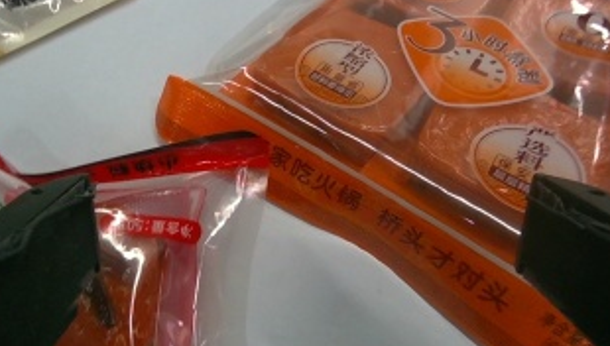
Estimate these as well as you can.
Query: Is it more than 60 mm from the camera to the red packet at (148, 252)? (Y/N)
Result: Y
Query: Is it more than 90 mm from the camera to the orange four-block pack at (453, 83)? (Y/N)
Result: Y
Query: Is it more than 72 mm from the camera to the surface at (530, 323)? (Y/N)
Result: Y
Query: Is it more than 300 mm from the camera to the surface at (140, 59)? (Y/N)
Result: N
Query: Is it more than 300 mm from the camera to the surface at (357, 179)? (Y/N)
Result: N
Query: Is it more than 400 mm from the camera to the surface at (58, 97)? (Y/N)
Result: N
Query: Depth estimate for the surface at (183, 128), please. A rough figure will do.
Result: It's 168 mm away.
